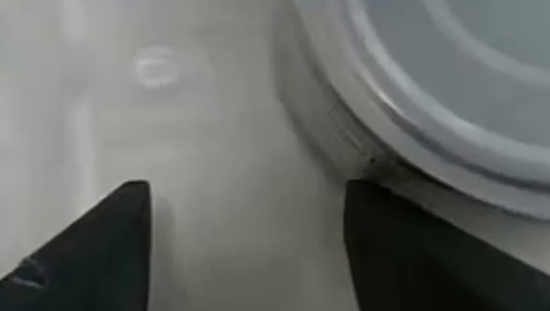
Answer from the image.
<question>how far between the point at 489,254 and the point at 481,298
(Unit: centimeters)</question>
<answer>1.3 centimeters</answer>
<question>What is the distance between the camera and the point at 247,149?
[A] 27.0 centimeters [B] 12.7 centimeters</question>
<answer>[B] 12.7 centimeters</answer>
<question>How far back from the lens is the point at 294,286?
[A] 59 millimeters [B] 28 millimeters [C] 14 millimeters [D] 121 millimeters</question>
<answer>[D] 121 millimeters</answer>
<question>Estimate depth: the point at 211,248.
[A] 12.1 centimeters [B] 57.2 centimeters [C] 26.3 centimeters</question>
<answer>[A] 12.1 centimeters</answer>
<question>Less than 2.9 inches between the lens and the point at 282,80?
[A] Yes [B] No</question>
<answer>[B] No</answer>
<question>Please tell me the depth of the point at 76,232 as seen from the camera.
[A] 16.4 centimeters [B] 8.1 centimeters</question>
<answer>[B] 8.1 centimeters</answer>
